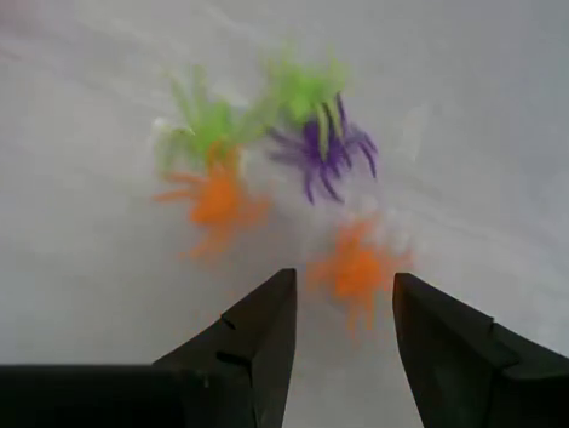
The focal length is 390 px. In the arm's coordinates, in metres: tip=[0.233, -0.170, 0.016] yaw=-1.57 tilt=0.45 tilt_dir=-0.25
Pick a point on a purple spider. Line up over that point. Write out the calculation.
Purple spider: pixel (299, 155)
Spot straight below the gripper: (339, 280)
Error right in the picture ≈ -0.014 m
Error up in the picture ≈ 0.040 m
Picture right, in the arm's axes = (cos(yaw), sin(yaw)) = (cos(-1.57), sin(-1.57)) = (0.001, -1.000)
Picture up, in the arm's axes = (-sin(yaw), cos(yaw)) = (1.000, 0.001)
Move = error right × picture right + error up × picture up = -0.014 × (0.001, -1.000) + 0.040 × (1.000, 0.001) = (0.040, 0.014) m
Goal = tip + move = (0.233, -0.170) + (0.040, 0.014) = (0.273, -0.156) m
Distance to move = √(0.040² + 0.014²) = 0.042 m
Lined up already (within 0.02 m)? 0.042 ≥ 0.02, so no
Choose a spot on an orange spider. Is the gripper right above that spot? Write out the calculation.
Orange spider: pixel (358, 270)
Spot straight below the gripper: (339, 280)
Error right in the picture ≈ 0.006 m
Error up in the picture ≈ 0.003 m
Picture right, in the arm's axes = (cos(yaw), sin(yaw)) = (cos(-1.57), sin(-1.57)) = (0.001, -1.000)
Picture up, in the arm's axes = (-sin(yaw), cos(yaw)) = (1.000, 0.001)
Move = error right × picture right + error up × picture up = 0.006 × (0.001, -1.000) + 0.003 × (1.000, 0.001) = (0.003, -0.006) m
Goal = tip + move = (0.233, -0.170) + (0.003, -0.006) = (0.236, -0.176) m
Distance to move = √(0.003² + (-0.006)²) = 0.007 m
Lined up (within 0.02 m)? 0.007 < 0.02, so yes
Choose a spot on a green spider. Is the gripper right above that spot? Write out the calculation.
Green spider: pixel (308, 86)
Spot straight below the gripper: (339, 280)
Error right in the picture ≈ -0.011 m
Error up in the picture ≈ 0.062 m
Picture right, in the arm's axes = (cos(yaw), sin(yaw)) = (cos(-1.57), sin(-1.57)) = (0.001, -1.000)
Picture up, in the arm's axes = (-sin(yaw), cos(yaw)) = (1.000, 0.001)
Move = error right × picture right + error up × picture up = -0.011 × (0.001, -1.000) + 0.062 × (1.000, 0.001) = (0.062, 0.011) m
Goal = tip + move = (0.233, -0.170) + (0.062, 0.011) = (0.295, -0.159) m
Distance to move = √(0.062² + 0.011²) = 0.063 m
Lined up (within 0.02 m)? 0.063 ≥ 0.02, so no
